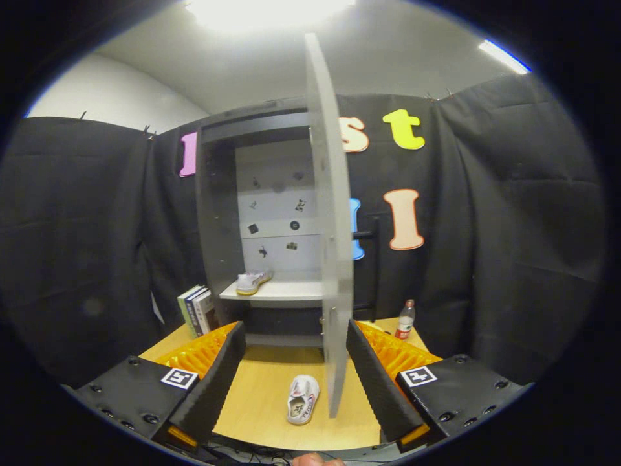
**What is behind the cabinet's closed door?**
The door is actually open, and a shoe can be seen on the shelf inside.

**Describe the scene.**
A tall grey cabinet with its door swung open stands at a light wooden table, with one pale shoe on its shelf and another on the table in front. Books stand to the left and a bottle to the right, while black curtains with colourful letters hang behind. Two black gripper jaws with orange parts reach in from the bottom.

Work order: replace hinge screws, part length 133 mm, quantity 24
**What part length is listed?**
133 mm

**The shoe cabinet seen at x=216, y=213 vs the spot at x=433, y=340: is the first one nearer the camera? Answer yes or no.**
yes

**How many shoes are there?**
Two

